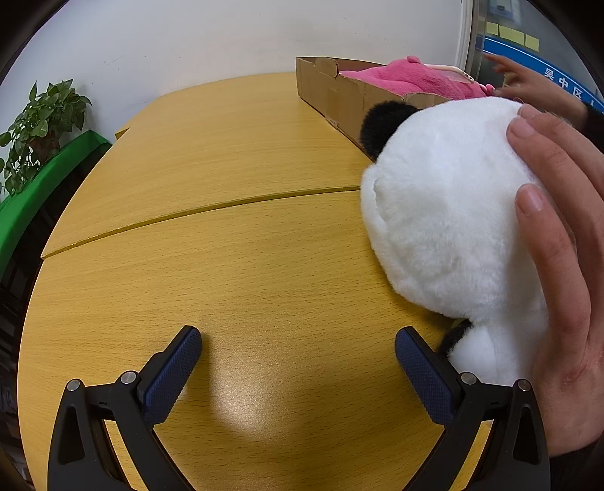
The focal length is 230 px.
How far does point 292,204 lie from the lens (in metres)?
0.205

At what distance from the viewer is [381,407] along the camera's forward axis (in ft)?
0.346

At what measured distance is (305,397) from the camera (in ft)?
0.365

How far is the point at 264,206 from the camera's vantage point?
204mm

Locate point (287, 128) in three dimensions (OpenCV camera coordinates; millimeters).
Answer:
(-18, -197, 307)

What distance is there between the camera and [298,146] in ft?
0.881

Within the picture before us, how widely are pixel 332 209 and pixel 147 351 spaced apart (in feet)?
0.613

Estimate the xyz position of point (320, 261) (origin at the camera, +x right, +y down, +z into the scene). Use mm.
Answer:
(15, 1, 170)

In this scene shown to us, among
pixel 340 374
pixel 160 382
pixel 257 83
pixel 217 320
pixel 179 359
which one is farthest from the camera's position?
pixel 257 83

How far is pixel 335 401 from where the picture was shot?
109 millimetres

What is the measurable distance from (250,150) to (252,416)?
279mm

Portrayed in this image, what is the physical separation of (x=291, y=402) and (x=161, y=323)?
0.102m

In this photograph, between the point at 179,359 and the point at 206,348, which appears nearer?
the point at 179,359

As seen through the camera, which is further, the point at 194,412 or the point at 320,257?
the point at 320,257

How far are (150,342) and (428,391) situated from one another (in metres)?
0.163

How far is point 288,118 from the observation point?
332mm

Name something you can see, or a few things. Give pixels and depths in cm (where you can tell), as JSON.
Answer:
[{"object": "cardboard box", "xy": [340, 94]}, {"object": "pink plush", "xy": [412, 79]}, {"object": "white panda plush", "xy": [453, 212]}, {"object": "bare yellow counter", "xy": [234, 264], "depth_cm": 16.8}]

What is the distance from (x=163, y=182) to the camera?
9.29 inches
